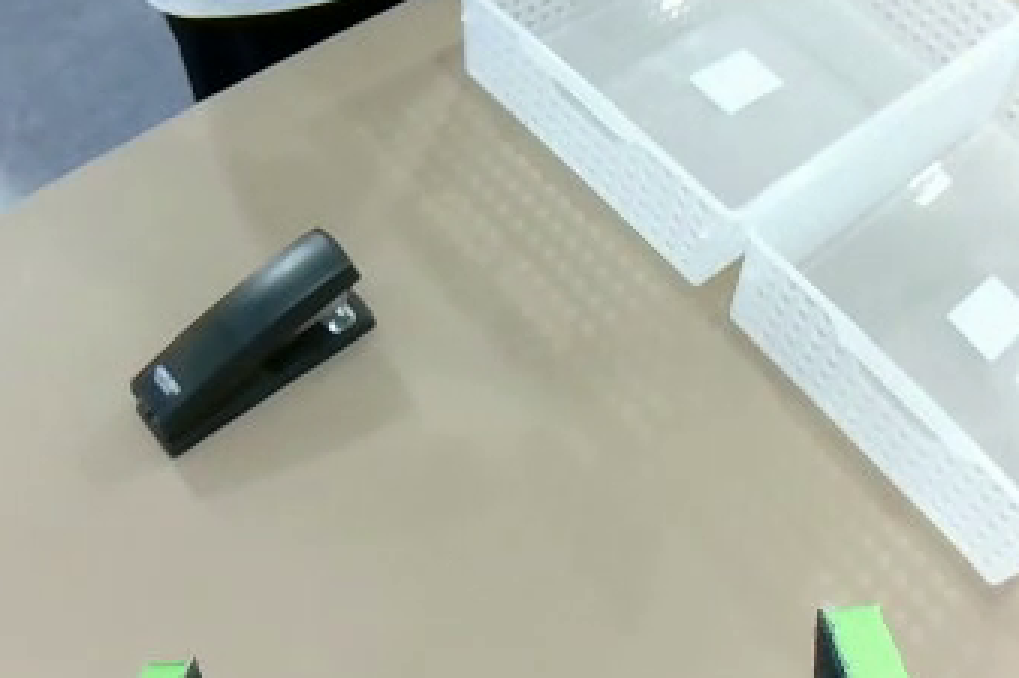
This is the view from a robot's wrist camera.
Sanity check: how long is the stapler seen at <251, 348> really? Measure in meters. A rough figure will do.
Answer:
about 0.12m
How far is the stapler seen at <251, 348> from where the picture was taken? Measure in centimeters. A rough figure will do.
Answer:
about 48cm
